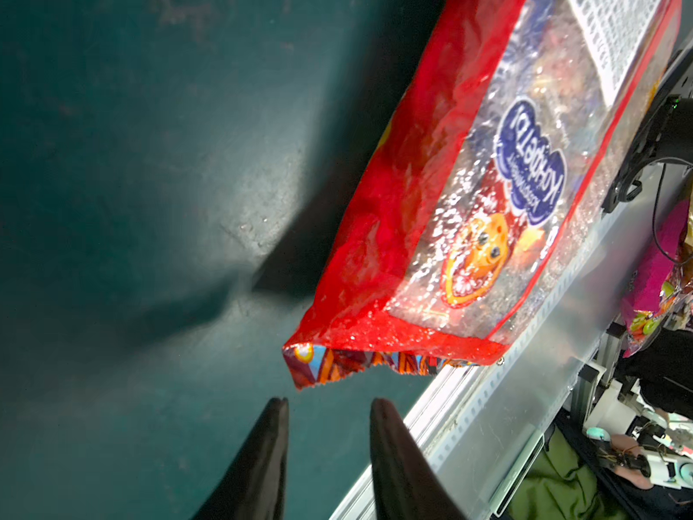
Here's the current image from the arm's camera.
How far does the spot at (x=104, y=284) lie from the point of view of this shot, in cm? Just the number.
8.5
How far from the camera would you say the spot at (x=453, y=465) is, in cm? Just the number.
34.7
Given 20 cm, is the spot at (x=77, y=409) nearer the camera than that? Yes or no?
yes
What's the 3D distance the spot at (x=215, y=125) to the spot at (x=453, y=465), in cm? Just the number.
40.2
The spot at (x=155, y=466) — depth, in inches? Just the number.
4.6
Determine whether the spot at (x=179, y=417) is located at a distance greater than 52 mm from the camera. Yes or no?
yes
